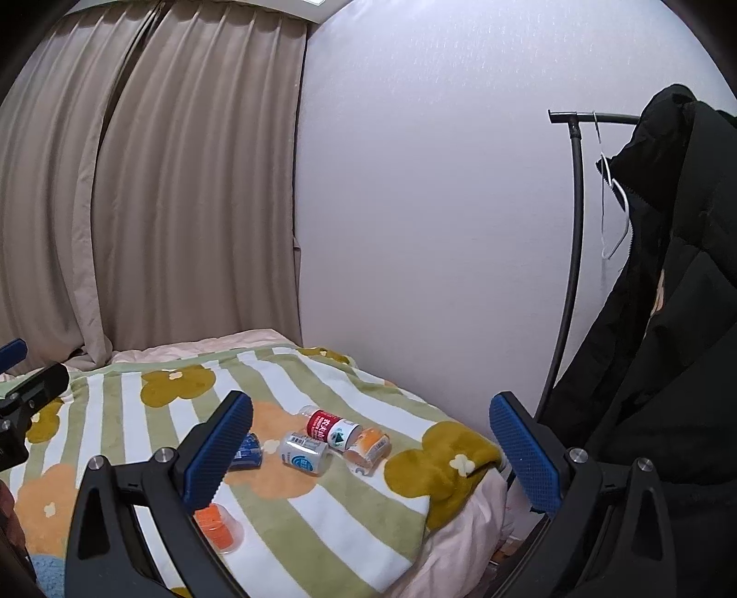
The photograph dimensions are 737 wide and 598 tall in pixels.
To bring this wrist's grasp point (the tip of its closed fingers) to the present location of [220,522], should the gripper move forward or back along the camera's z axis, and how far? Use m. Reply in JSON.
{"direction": "forward", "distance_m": 0.134}

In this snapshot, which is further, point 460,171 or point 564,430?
point 460,171

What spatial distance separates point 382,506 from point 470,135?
0.83 m

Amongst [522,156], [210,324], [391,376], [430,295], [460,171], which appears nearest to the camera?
[522,156]

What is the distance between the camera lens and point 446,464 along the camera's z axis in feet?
1.30

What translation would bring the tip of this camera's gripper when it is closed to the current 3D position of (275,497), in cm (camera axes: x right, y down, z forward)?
(-14.3, 24.2, 21.8)

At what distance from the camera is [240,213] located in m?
1.17

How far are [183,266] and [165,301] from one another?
0.569ft

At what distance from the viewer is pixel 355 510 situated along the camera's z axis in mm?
339

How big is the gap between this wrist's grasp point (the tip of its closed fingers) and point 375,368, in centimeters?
94.3

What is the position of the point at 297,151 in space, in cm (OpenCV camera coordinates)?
(-36.0, -81.5, 122.4)

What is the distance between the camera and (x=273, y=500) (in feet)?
1.12

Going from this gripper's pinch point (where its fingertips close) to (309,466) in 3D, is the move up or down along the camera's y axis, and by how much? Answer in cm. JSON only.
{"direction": "down", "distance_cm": 20.5}

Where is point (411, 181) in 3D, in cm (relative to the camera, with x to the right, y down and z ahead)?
(12.8, -39.9, 78.5)

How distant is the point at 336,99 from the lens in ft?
3.11

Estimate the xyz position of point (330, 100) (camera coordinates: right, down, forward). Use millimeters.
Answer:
(-167, -937, 975)

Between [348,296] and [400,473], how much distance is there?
2.548 feet

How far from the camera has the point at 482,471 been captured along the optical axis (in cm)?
40.1

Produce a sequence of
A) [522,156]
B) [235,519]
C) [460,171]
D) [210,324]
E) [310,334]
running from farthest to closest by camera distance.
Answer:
[310,334], [210,324], [460,171], [522,156], [235,519]

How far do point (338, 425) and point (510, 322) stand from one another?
0.47m

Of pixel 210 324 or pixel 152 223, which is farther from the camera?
pixel 210 324

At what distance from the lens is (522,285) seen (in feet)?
1.98

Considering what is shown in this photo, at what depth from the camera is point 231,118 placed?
978 millimetres

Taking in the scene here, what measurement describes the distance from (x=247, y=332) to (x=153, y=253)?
1.844 ft

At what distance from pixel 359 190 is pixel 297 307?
699 mm

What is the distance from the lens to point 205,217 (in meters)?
1.06

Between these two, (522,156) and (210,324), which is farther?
(210,324)
